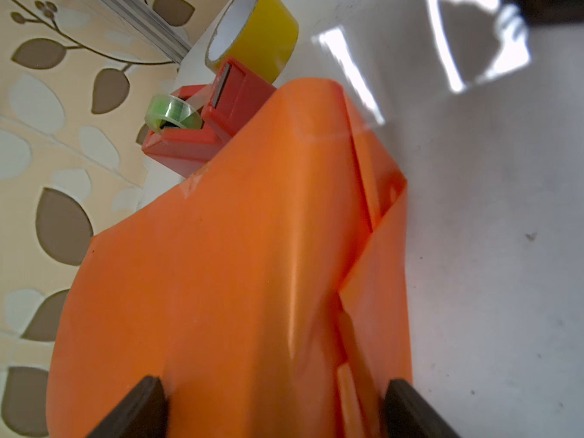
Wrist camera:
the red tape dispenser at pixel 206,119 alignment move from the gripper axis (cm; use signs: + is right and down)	[-4.6, -6.5]
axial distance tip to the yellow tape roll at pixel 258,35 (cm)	24.1
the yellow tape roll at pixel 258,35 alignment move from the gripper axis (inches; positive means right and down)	[-0.5, -4.8]
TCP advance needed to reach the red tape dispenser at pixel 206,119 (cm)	14.9
